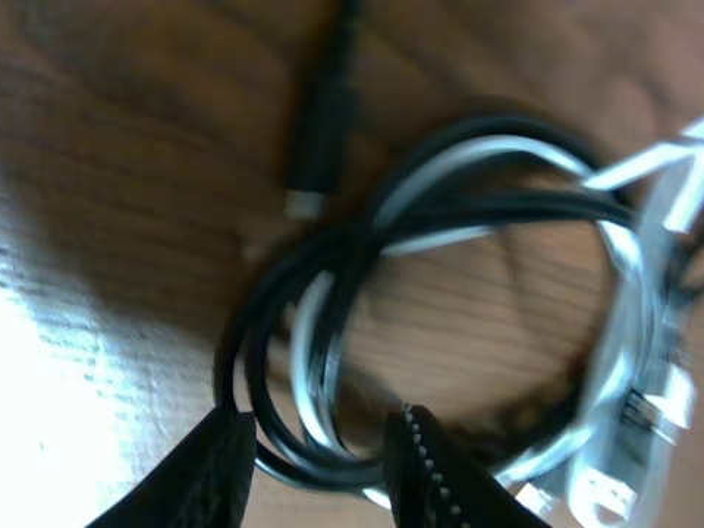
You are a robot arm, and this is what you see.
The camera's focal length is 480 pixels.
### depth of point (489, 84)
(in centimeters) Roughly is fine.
11 cm.

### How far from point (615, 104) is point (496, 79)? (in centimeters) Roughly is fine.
4 cm.

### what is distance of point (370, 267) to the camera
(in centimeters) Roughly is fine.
11 cm.

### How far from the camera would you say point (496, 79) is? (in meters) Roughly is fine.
0.11 m.

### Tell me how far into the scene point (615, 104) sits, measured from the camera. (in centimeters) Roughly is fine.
13 cm.

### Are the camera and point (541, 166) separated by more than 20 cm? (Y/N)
N.

